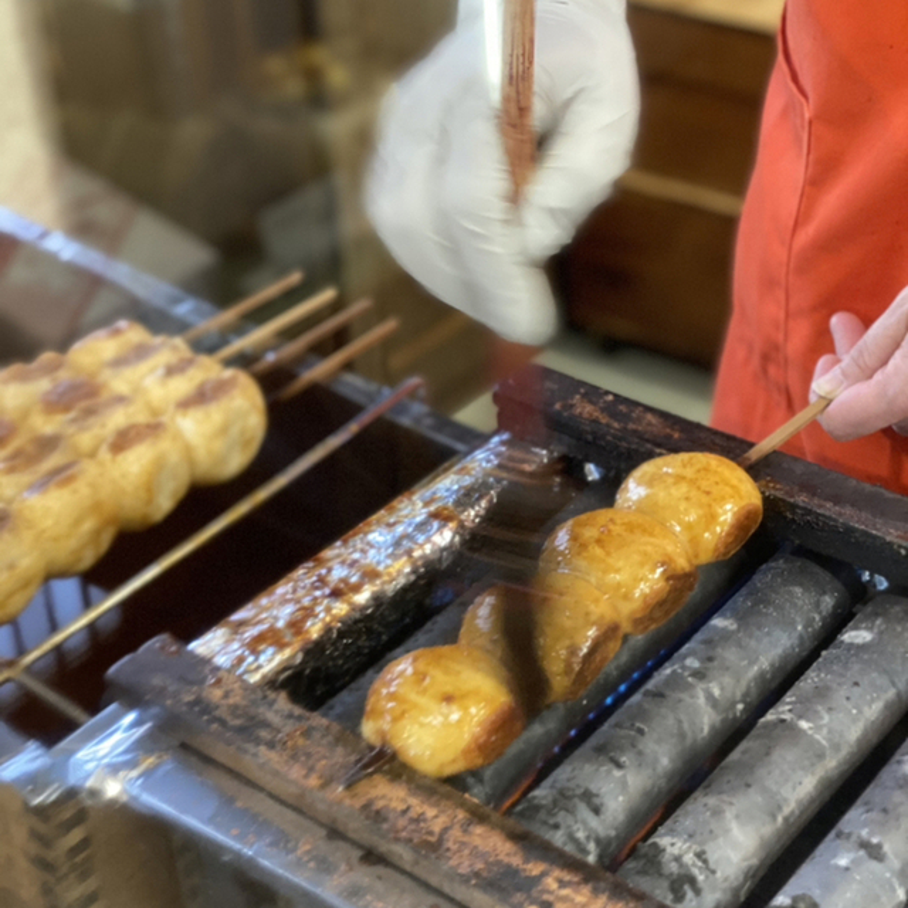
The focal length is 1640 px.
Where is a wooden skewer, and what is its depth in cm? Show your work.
Position in the image: (339, 359)
Edge pixels: (275, 399), (397, 321)
Apparent span = √((397 − 275)² + (399 − 321)²) = 145 px
True span ≈ 6.5 cm
Depth = focal length × true span / apparent span = 1640 × 6.5 / 145 = 73.5 cm
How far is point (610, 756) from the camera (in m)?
0.450
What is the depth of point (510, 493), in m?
0.527
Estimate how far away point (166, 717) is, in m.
0.439
